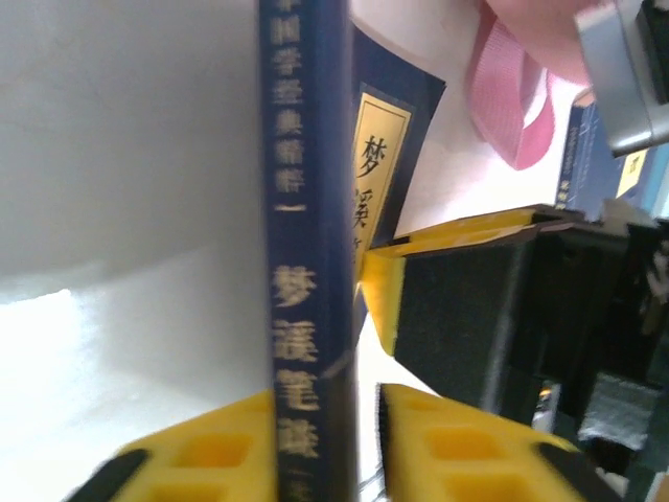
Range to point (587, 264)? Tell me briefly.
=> Point (587, 264) is at a depth of 10.0 cm.
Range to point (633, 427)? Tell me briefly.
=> Point (633, 427) is at a depth of 8.5 cm.
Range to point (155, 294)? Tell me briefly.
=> Point (155, 294) is at a depth of 11.8 cm.
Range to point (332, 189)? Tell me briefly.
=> Point (332, 189) is at a depth of 5.9 cm.
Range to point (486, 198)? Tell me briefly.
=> Point (486, 198) is at a depth of 22.3 cm.
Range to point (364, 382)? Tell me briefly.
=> Point (364, 382) is at a depth of 20.7 cm.
